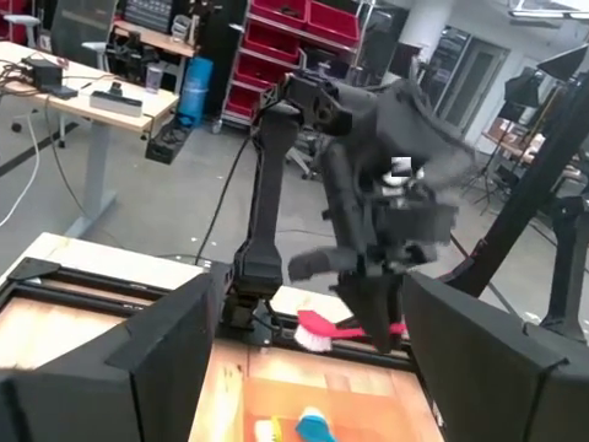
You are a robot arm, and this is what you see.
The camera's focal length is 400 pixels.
> Give me the range from the camera to the spot at pixel (388, 98). Use a full sentence.
Seen from the camera, the spot at pixel (388, 98) lies at a depth of 34.8 cm.
> Give me the depth of the spot at pixel (447, 228). Use a full sentence.
By my estimate, the spot at pixel (447, 228) is 35.9 cm from the camera.
> Between the spot at pixel (578, 73) and the spot at pixel (452, 275), which is further from where the shot was taken? Use a full sentence.
In this photo, of the spot at pixel (452, 275) and the spot at pixel (578, 73), the more distant one is the spot at pixel (578, 73).
> The spot at pixel (498, 71) or the spot at pixel (392, 192), farther from camera? Use a full sentence.
Out of the spot at pixel (498, 71) and the spot at pixel (392, 192), the one further from the camera is the spot at pixel (498, 71).
